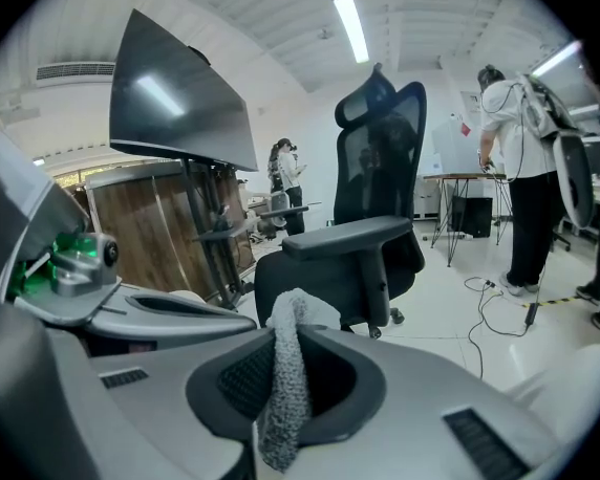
Check whether the camera can see a grey knitted cloth.
Answer:
yes
